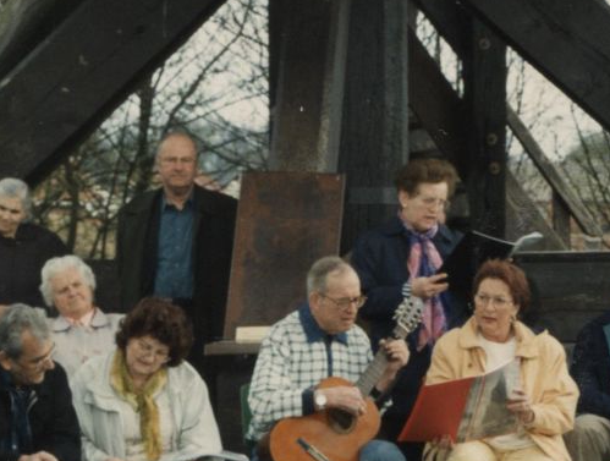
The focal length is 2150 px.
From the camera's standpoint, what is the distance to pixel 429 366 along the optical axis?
941cm

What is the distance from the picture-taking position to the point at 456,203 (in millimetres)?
13804

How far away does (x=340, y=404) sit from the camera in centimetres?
872

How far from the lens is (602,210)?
736 inches

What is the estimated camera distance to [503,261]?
30.6ft

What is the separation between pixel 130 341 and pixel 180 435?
0.43m

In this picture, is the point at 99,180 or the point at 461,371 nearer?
the point at 461,371

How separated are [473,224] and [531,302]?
429 centimetres

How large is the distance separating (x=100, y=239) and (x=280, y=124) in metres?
7.55

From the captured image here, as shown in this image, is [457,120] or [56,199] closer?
[457,120]

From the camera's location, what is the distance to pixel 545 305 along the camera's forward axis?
11.8 metres

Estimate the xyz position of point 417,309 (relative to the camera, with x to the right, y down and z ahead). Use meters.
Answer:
(0.50, 0.35, 9.49)

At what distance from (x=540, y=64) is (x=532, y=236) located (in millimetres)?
2506

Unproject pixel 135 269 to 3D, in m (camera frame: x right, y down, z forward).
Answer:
(-0.81, 0.19, 10.34)

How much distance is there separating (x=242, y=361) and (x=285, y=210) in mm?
748

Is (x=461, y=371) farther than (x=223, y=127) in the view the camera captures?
No

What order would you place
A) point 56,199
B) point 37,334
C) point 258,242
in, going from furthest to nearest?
point 56,199 → point 258,242 → point 37,334

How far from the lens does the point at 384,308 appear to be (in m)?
9.62

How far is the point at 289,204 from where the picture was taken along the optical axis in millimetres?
10350

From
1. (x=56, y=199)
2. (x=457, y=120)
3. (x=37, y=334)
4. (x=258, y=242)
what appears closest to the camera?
(x=37, y=334)

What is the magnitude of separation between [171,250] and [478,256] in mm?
1608

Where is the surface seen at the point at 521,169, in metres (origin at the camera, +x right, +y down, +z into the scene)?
(1.93, -0.55, 19.16)

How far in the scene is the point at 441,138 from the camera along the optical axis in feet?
45.9
